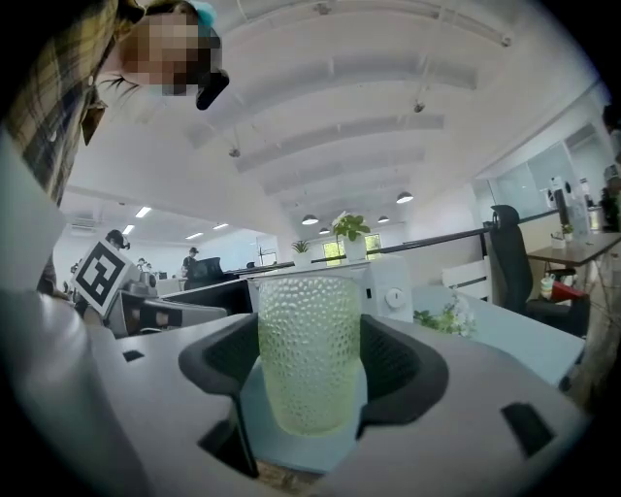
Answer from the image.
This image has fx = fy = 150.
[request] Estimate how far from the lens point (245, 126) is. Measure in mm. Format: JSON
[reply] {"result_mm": 2162}
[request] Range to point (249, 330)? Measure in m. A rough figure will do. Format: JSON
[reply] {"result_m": 0.07}
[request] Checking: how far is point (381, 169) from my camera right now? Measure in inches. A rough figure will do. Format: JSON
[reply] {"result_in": 146}
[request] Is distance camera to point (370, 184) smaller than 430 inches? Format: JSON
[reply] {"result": true}
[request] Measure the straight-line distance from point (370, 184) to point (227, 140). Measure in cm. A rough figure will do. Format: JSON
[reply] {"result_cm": 410}
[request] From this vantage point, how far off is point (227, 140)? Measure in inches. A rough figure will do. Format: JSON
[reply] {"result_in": 90}
